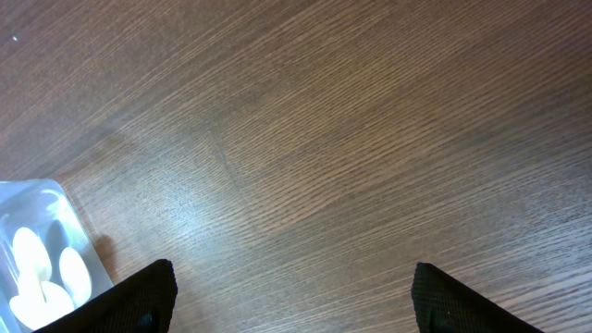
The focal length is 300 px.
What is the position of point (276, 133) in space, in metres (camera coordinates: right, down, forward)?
(-0.014, -0.025, 0.240)

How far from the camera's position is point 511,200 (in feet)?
0.68

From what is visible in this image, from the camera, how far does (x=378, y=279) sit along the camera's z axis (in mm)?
234

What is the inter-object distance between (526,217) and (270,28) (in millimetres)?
232

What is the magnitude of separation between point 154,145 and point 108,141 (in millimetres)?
49

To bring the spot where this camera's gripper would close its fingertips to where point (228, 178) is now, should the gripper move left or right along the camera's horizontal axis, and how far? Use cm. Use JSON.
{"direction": "left", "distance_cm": 5.4}

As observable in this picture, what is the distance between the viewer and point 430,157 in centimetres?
21.7

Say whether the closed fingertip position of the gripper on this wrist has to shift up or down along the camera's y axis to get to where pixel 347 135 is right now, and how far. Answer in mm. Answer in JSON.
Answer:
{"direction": "up", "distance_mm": 58}

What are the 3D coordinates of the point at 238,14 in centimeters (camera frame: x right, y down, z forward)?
(-4.4, -12.0, 23.7)

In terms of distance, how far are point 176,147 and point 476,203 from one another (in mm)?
242

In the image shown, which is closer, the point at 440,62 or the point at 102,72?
the point at 440,62

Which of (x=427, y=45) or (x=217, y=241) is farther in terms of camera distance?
(x=217, y=241)

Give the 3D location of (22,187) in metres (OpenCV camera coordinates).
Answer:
(-0.258, 0.021, 0.284)

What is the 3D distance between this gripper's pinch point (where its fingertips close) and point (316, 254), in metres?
0.15

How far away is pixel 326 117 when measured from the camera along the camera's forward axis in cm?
23.0

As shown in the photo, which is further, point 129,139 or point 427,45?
point 129,139

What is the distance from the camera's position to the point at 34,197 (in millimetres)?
295

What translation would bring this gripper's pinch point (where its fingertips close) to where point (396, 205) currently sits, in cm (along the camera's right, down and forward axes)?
(7.8, -0.4, 13.1)

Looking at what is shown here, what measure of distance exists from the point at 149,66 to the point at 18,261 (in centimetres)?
23.4

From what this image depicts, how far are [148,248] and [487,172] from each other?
0.946 ft

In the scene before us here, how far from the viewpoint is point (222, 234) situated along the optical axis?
10.20 inches

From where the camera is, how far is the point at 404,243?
227 mm

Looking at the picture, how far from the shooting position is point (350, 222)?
23.4 cm

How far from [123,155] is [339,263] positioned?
21.4 centimetres

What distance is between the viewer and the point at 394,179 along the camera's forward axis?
224 mm
